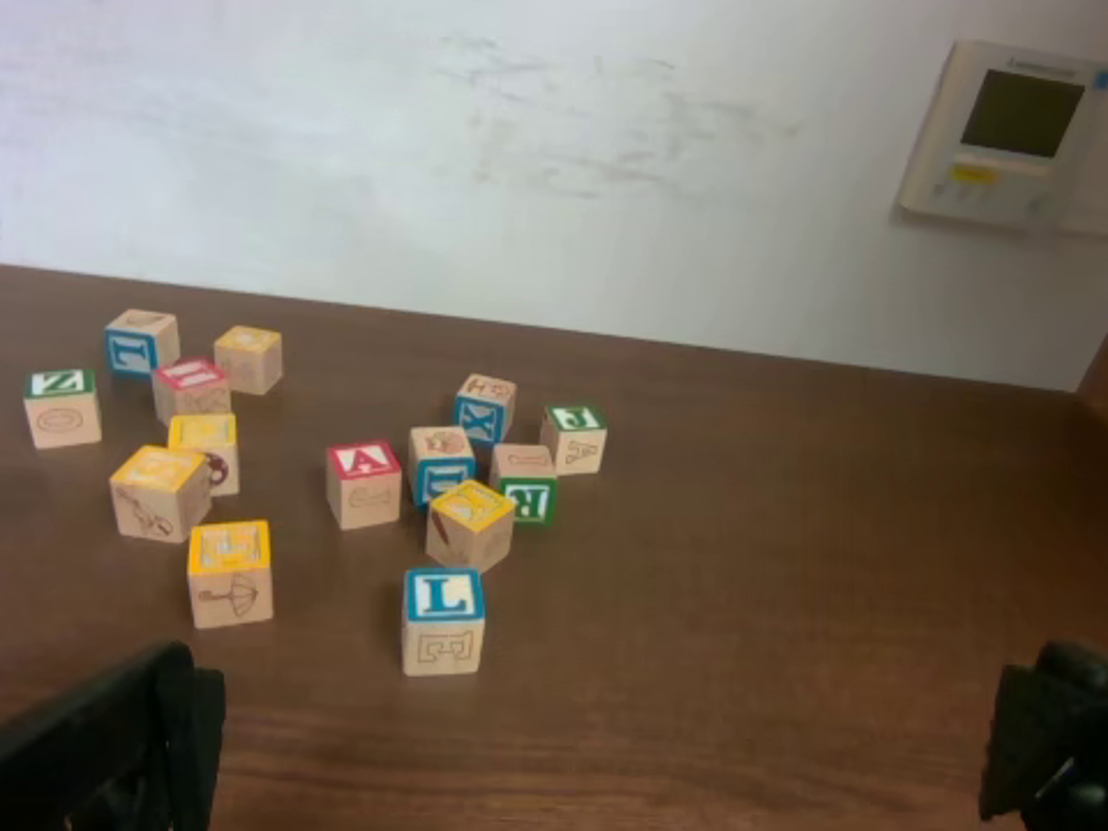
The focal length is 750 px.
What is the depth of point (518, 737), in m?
0.285
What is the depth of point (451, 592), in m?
0.303
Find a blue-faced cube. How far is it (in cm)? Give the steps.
Location: (141, 335)
Opposite edges: (141, 310), (141, 377)
Apparent span = 377 − 310 = 67 px
True span ≈ 4.2 cm
Distance from the camera = focal length × true span ÷ apparent span = 750 × 4.2 ÷ 67 = 47.0 cm
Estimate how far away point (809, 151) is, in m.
0.594
